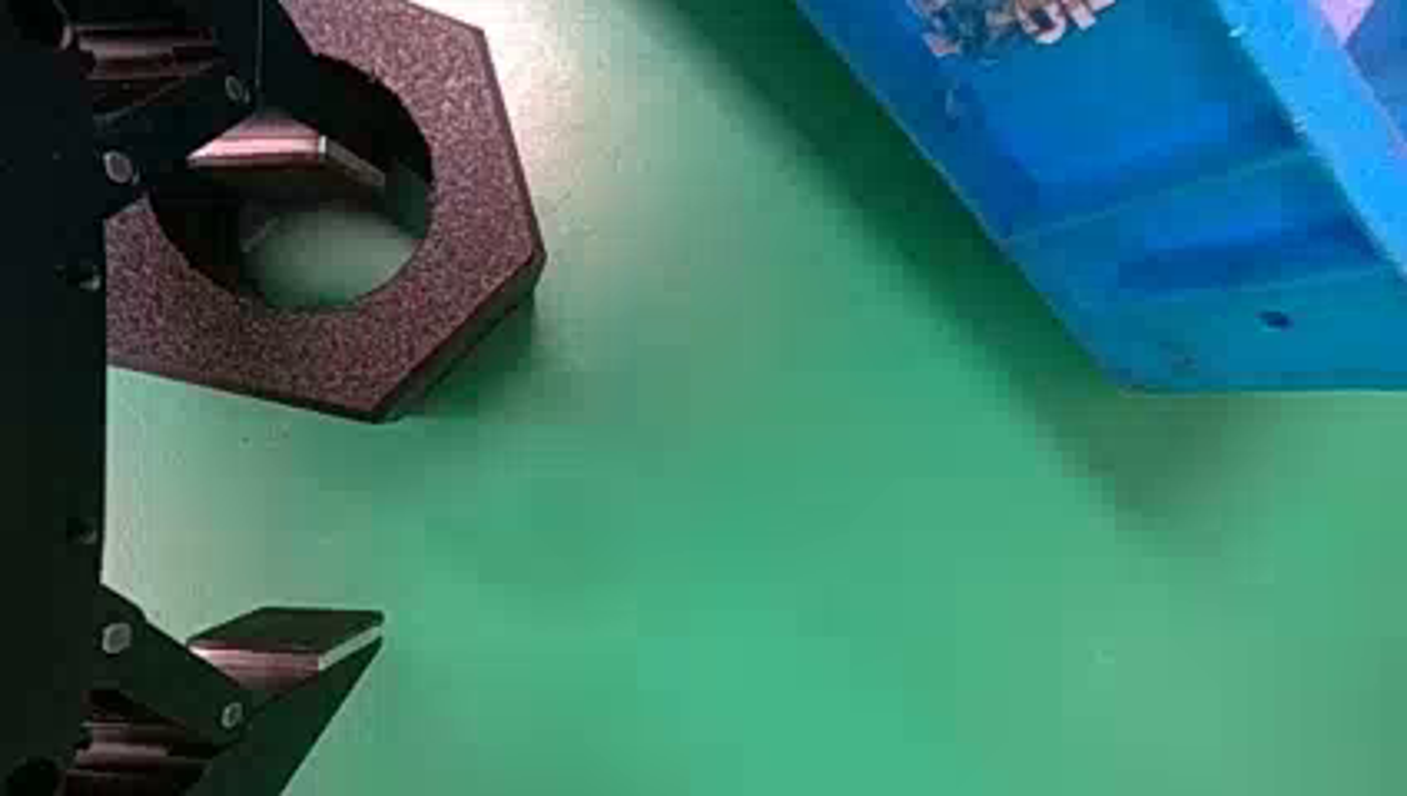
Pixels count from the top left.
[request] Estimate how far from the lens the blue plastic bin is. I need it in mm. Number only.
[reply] 174
